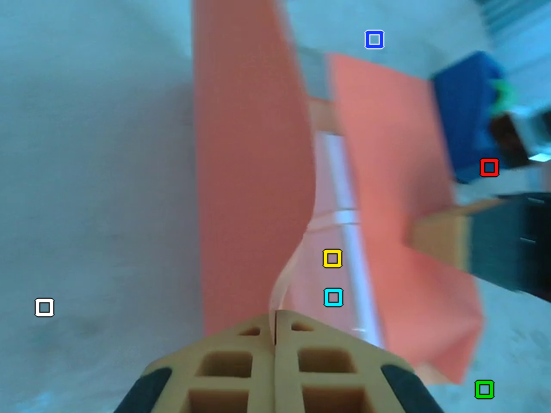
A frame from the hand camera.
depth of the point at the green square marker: 37.7cm.
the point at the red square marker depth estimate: 40.1cm.
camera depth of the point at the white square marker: 16.7cm.
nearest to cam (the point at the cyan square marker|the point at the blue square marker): The point at the cyan square marker.
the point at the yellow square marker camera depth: 20.3cm.
